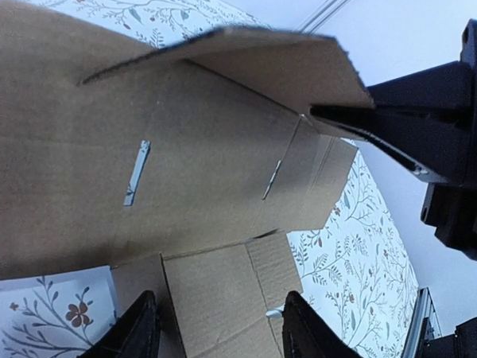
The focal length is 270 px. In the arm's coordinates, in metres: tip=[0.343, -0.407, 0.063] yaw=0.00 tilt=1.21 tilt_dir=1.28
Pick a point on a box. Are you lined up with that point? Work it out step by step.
Box: at (119, 152)
Going straight down, the gripper lands at: (153, 316)
Offset right in the picture ≈ -0.051 m
Offset up in the picture ≈ 0.048 m
Picture right, in the arm's axes = (cos(yaw), sin(yaw)) = (cos(0.00), sin(0.00)) = (1.000, 0.000)
Picture up, in the arm's axes = (-sin(yaw), cos(yaw)) = (0.000, 1.000)
Move = offset right × picture right + offset up × picture up = -0.051 × (1.000, 0.000) + 0.048 × (0.000, 1.000) = (-0.051, 0.048) m
New position = tip + move = (0.343, -0.407) + (-0.051, 0.048) = (0.292, -0.359) m
Distance to move = √((-0.051)² + 0.048²) = 0.070 m
Lined up (within 0.02 m)? 0.070 ≥ 0.02, so no
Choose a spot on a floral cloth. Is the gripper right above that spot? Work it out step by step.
Floral cloth: at (355, 271)
Going straight down, the gripper lands at: (153, 316)
Offset right in the picture ≈ 0.252 m
Offset up in the picture ≈ 0.063 m
Picture right, in the arm's axes = (cos(yaw), sin(yaw)) = (cos(0.00), sin(0.00)) = (1.000, 0.000)
Picture up, in the arm's axes = (-sin(yaw), cos(yaw)) = (0.000, 1.000)
Move = offset right × picture right + offset up × picture up = 0.252 × (1.000, 0.000) + 0.063 × (0.000, 1.000) = (0.252, 0.063) m
New position = tip + move = (0.343, -0.407) + (0.252, 0.063) = (0.595, -0.344) m
Distance to move = √(0.252² + 0.063²) = 0.260 m
Lined up (within 0.02 m)? 0.260 ≥ 0.02, so no
